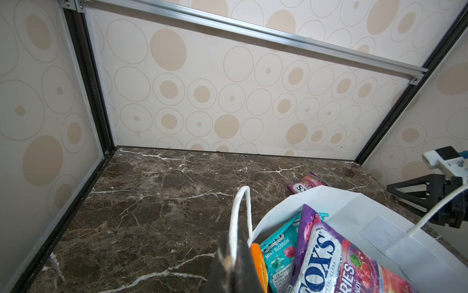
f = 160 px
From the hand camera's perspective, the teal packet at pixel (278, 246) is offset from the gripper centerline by 0.12 meters down.
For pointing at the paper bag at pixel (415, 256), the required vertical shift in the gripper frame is down.
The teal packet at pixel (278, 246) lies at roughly 0.22 meters from the camera.
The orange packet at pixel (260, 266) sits 0.10 meters from the gripper's fingertips.
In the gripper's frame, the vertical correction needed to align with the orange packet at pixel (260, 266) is 0.09 meters down.
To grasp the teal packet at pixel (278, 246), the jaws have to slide right.
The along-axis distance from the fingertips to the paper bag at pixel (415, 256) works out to 0.05 meters.
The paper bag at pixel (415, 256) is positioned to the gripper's right.
